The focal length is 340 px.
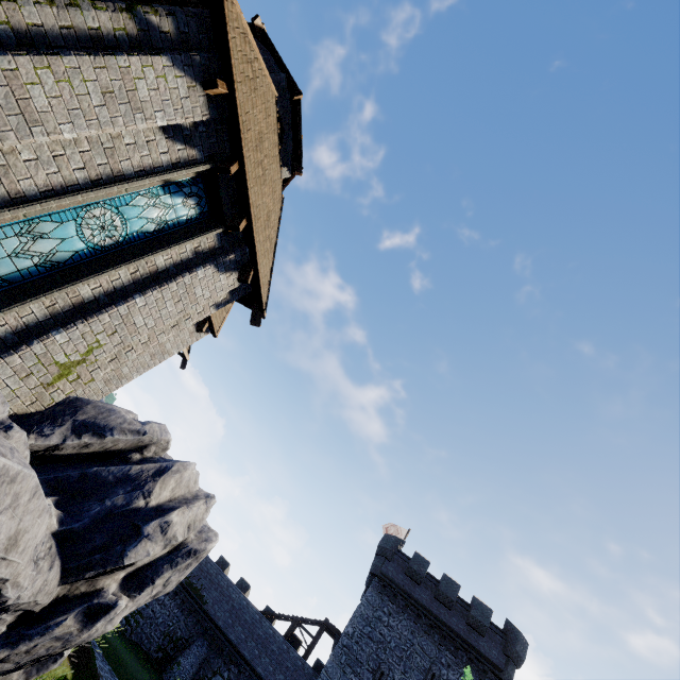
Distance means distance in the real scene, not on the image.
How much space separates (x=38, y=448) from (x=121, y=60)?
691 centimetres

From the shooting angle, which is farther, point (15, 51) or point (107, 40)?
point (107, 40)

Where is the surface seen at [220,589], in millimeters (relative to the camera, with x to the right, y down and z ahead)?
(-10074, 21000, 28656)

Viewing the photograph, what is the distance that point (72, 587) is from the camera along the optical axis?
6.48 meters

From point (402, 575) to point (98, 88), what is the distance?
3242 cm

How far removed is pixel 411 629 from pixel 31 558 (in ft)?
93.2

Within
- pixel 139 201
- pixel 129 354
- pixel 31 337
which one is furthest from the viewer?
pixel 129 354

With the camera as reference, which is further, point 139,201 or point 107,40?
point 139,201

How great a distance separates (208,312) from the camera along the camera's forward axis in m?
8.98

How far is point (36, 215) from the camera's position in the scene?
5402 mm

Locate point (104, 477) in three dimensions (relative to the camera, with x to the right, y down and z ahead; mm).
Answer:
(-4935, 2885, 7129)

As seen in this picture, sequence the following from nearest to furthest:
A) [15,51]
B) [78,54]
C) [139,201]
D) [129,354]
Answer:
[15,51] < [78,54] < [139,201] < [129,354]

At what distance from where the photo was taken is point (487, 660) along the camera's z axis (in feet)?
76.9

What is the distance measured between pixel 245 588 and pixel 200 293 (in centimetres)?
3492

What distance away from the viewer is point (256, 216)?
8602mm

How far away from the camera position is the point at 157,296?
7383mm

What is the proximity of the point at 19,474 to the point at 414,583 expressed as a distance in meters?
29.9

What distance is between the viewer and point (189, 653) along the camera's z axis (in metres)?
25.3

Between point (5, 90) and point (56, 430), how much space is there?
18.3 ft

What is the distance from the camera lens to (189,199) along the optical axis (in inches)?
293

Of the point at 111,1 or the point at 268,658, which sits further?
the point at 268,658

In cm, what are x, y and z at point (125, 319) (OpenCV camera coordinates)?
(-442, -43, 702)

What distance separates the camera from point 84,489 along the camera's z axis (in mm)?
6832
